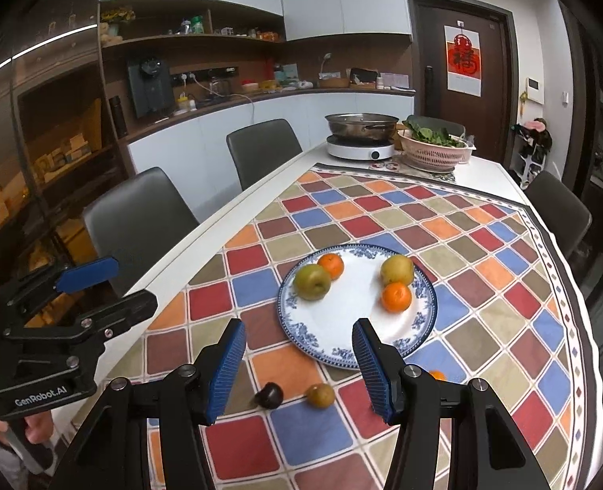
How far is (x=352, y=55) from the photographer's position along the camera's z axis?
5.255 ft

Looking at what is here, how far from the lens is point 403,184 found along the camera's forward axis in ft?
2.002

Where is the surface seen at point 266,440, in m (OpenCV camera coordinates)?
(-0.034, 0.192, 0.183)

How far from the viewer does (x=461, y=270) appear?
1.121 ft

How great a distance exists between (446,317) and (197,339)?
1.107 ft

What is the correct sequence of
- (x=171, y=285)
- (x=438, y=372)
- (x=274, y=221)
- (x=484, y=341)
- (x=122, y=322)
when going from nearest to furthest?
1. (x=122, y=322)
2. (x=438, y=372)
3. (x=484, y=341)
4. (x=171, y=285)
5. (x=274, y=221)

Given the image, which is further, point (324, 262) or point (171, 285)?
point (171, 285)

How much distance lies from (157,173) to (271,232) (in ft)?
1.925

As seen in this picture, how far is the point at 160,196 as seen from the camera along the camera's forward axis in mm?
753

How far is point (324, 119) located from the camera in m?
1.841

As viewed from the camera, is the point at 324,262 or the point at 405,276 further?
the point at 324,262

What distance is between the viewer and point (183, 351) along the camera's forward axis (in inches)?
10.80

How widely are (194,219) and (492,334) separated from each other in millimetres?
930

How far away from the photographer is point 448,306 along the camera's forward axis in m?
0.291

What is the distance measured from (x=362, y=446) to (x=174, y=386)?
8.15 inches

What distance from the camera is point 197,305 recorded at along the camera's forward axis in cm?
33.9

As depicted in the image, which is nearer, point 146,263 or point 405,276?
point 405,276

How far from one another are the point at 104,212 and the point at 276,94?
1323mm

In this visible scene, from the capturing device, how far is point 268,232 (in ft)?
1.566

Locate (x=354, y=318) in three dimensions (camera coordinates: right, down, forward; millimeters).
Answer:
(68, 92, 297)

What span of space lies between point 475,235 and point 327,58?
6.831 ft

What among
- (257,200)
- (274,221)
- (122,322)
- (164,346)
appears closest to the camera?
(122,322)

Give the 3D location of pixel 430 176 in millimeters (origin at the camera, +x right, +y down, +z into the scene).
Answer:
(402, -219, 668)
